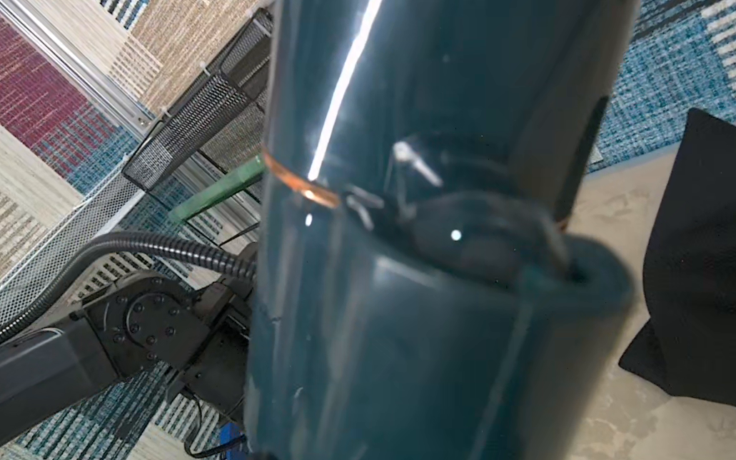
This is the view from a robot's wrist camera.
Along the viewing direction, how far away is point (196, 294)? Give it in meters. About 0.420 meters.
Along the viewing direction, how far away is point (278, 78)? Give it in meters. About 0.069 meters.
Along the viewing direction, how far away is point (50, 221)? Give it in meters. About 0.759 meters.
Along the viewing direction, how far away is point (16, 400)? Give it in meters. About 0.331 meters.
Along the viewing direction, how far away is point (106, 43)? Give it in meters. About 0.787 meters.
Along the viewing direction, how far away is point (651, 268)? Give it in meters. About 0.368 meters.
